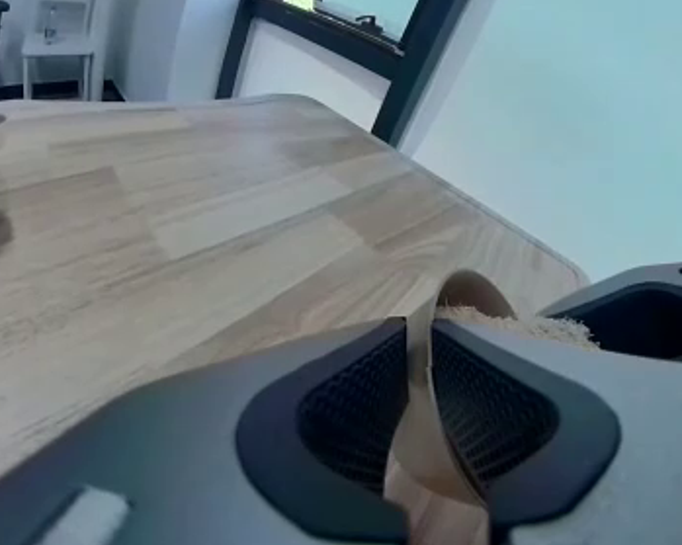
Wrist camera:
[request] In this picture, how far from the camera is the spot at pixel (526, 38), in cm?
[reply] Approximately 52.8 centimetres
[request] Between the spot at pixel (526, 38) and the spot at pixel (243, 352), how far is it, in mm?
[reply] Approximately 946 millimetres
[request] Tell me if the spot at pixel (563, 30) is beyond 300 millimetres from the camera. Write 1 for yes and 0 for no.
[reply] 1
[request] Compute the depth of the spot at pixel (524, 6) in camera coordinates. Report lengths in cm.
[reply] Approximately 48.2 centimetres
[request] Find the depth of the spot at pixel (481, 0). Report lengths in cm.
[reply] Approximately 54.3 centimetres
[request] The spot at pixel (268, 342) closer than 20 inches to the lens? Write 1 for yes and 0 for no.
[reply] 1
